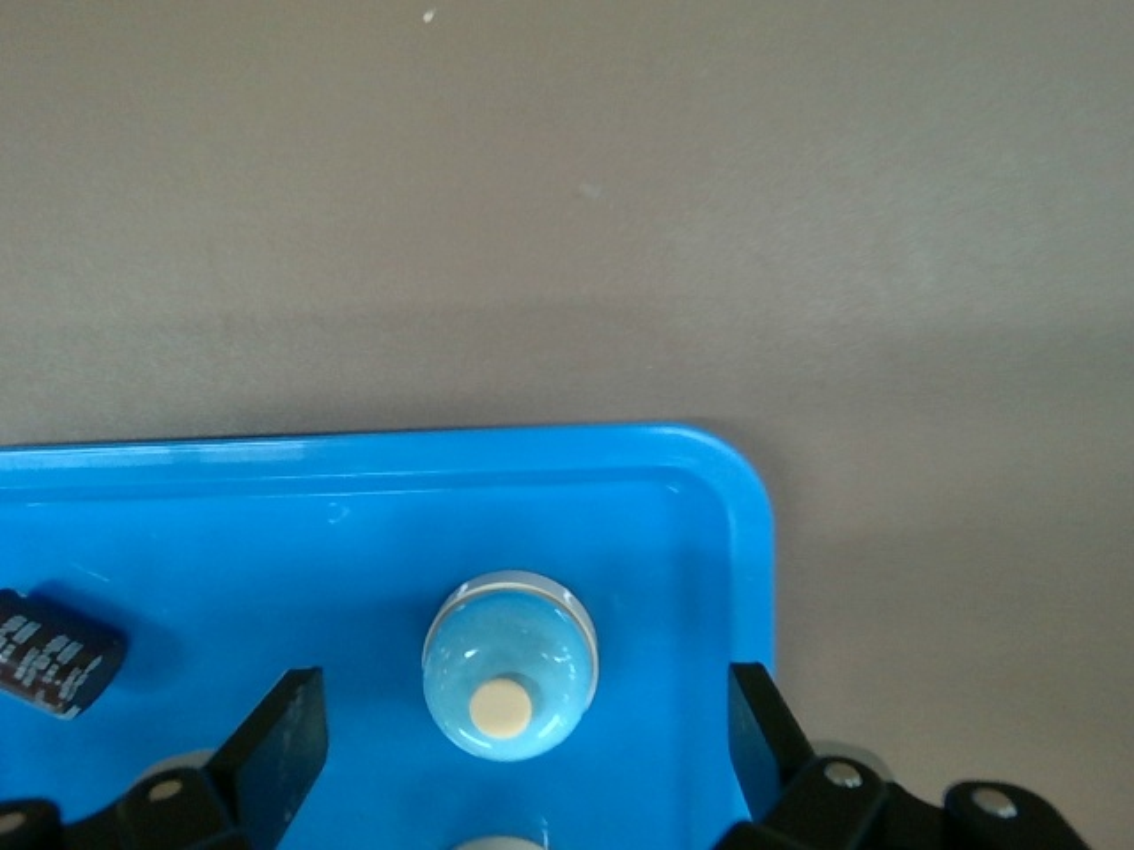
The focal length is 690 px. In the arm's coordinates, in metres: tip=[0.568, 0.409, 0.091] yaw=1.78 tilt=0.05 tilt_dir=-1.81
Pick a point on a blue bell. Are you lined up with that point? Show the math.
Blue bell: pixel (507, 666)
Spot straight below the gripper: (550, 564)
Offset right in the picture: about -0.012 m
Offset up in the picture: about -0.024 m
Picture right, in the arm's axes = (cos(yaw), sin(yaw)) = (cos(1.78), sin(1.78)) = (-0.208, 0.978)
Picture up, in the arm's axes = (-sin(yaw), cos(yaw)) = (-0.978, -0.208)
Move = offset right * picture right + offset up * picture up = -0.012 * (-0.208, 0.978) + (-0.024) * (-0.978, -0.208) = (0.026, -0.007) m
Goal = tip + move = (0.568, 0.409) + (0.026, -0.007) = (0.594, 0.402) m
Length of the move = sqrt(0.026^2 + (-0.007)^2) = 0.027 m
Lined up (within 0.02 m)? 0.027 >= 0.02, so no
